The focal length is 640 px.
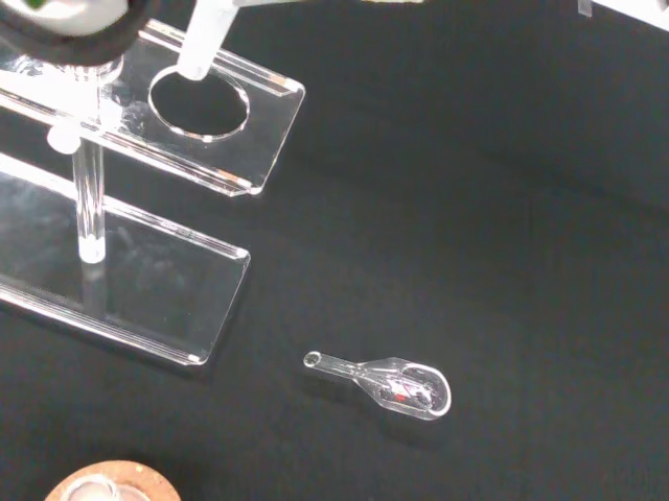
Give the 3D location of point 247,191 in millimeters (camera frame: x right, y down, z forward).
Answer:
(-40, -27, 286)

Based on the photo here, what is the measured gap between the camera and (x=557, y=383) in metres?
0.50

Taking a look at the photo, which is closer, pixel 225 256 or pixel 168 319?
pixel 168 319

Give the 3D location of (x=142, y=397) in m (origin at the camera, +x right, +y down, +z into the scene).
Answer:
(-0.123, 0.092, 0.406)

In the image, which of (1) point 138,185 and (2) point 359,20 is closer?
(1) point 138,185

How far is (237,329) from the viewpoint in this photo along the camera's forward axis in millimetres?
448

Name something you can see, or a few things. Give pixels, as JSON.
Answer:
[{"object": "stem", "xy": [202, 38]}]

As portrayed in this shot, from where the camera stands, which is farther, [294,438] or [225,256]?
[225,256]

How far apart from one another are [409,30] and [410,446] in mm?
442

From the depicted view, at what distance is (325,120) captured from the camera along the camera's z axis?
1.895 ft

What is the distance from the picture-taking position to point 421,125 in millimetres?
610

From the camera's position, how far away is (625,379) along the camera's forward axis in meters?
0.52

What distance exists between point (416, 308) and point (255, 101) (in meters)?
0.24

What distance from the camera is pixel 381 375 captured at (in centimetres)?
44.9

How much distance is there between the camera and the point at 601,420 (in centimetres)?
49.6

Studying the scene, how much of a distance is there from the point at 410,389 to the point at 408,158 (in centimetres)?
22.6

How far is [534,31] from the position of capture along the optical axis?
0.75m
